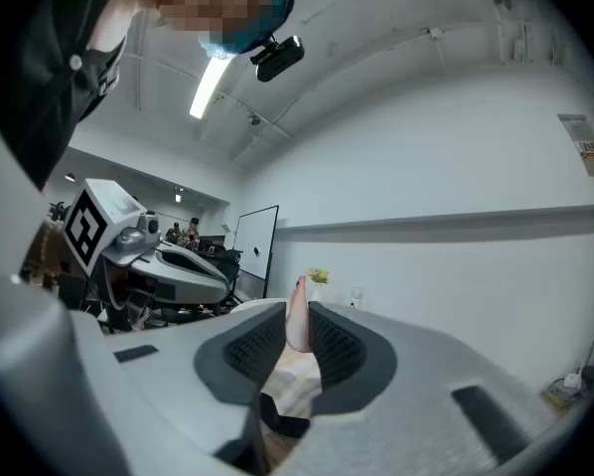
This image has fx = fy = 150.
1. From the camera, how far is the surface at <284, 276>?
Its depth is about 1.96 m.
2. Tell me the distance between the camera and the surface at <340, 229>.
1.49 m from the camera.
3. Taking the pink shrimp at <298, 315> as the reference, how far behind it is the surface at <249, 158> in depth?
That's about 3.04 m.
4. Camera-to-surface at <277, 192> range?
It's about 2.21 m away.
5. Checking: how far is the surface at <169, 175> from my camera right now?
The depth is 2.35 m.
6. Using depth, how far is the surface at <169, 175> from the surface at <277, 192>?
About 2.38 m apart.
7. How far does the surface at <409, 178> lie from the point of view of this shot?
Close to 0.93 m.
